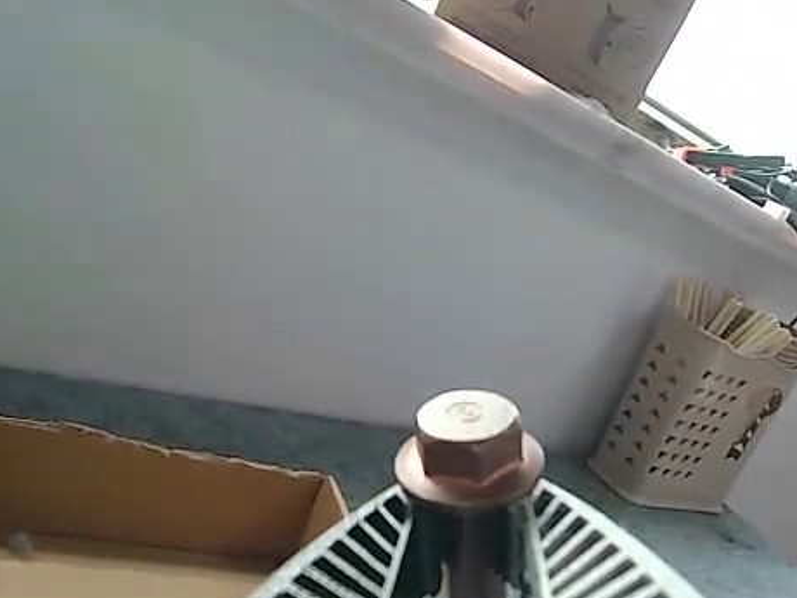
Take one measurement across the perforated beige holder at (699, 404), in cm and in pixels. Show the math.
Physical size ≈ 11.6 cm
Edges: (628, 390), (750, 451)
Apparent size = √((750 - 628)² + (451 - 390)²) = 136 px
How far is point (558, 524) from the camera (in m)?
0.113
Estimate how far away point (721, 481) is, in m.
0.670
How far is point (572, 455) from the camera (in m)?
0.690
